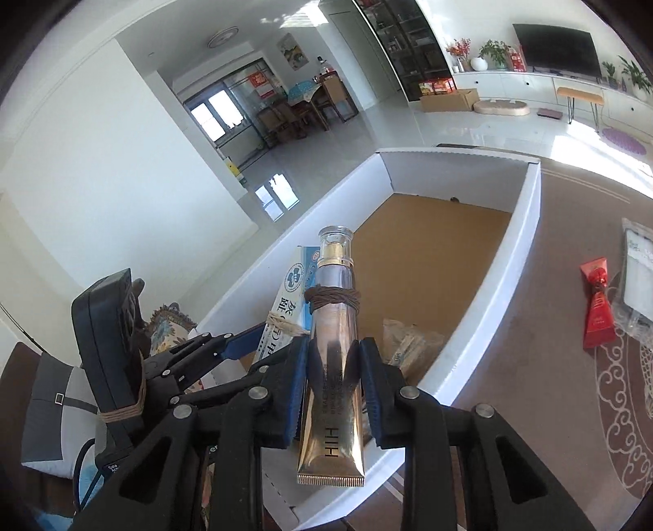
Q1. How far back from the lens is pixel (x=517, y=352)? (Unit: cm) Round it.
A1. Roughly 20 cm

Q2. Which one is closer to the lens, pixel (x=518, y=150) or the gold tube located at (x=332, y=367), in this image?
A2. The gold tube located at (x=332, y=367)

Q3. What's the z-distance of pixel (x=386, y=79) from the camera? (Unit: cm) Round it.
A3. Roughly 334 cm

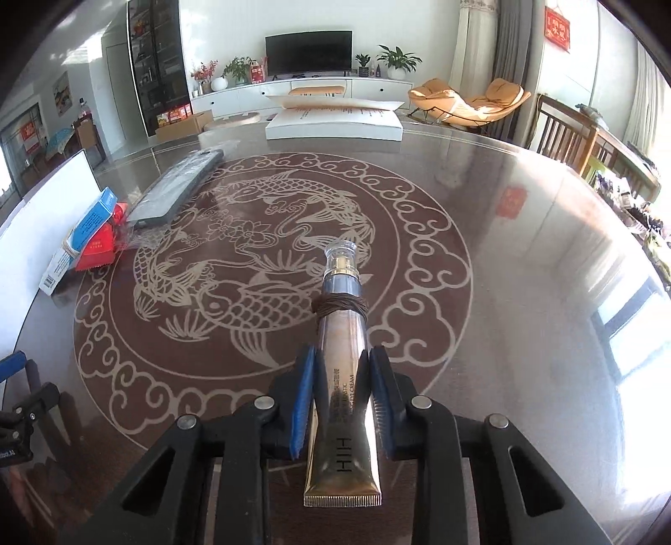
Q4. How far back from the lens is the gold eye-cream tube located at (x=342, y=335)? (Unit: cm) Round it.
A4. Roughly 11 cm

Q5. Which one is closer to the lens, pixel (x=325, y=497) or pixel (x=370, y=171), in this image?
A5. Pixel (x=325, y=497)

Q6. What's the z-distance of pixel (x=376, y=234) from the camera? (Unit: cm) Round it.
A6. Roughly 19 cm

